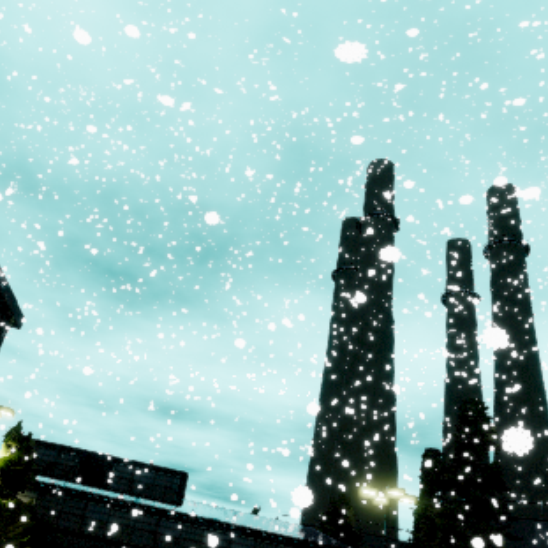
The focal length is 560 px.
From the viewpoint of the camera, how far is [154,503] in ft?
102

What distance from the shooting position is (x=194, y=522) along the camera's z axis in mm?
29115

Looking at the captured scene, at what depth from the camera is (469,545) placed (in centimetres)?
3665

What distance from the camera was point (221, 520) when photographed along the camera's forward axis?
2945 centimetres
